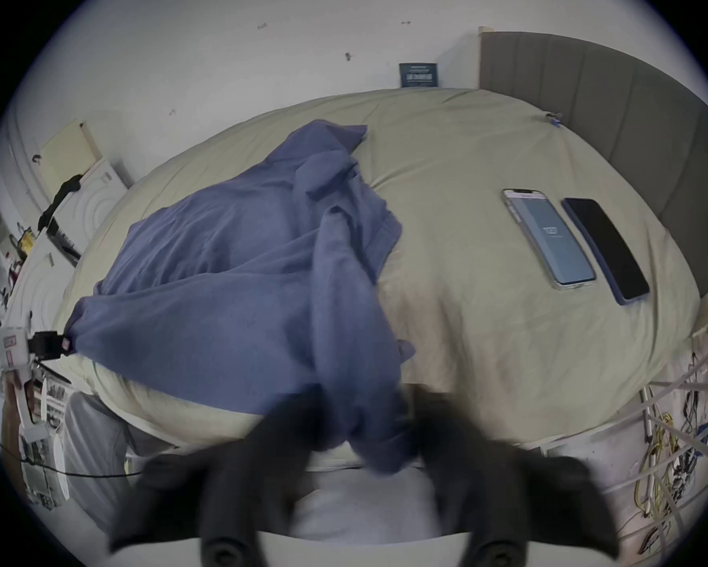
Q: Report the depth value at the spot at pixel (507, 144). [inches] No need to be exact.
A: 11
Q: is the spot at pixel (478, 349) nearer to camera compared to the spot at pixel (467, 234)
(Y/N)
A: Y
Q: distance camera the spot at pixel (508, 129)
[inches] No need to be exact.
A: 12
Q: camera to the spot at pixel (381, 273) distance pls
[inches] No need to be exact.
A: 8
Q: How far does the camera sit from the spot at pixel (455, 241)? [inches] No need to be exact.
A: 8
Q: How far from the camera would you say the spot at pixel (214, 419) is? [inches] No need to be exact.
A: 6
